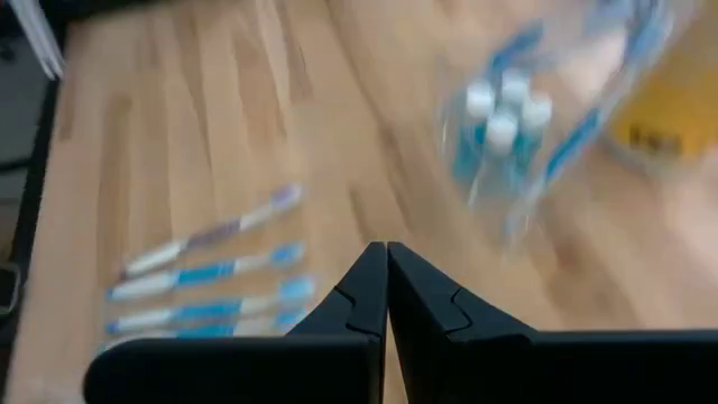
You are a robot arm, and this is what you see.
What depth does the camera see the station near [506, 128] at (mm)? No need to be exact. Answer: 264
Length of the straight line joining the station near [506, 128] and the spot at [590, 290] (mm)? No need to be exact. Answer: 160
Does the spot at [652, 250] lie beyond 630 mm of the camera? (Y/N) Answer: N
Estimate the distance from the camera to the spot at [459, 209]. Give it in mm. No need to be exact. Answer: 350
